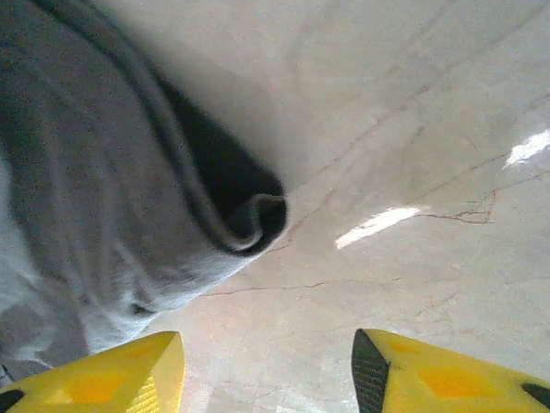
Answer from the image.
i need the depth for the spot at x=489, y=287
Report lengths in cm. 10.9 cm.
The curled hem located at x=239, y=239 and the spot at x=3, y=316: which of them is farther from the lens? The spot at x=3, y=316 is further.
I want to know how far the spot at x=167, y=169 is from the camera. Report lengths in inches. That's 3.6 in.
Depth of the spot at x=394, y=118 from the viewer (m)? Somewhere near 0.086 m.
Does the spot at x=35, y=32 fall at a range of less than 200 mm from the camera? yes
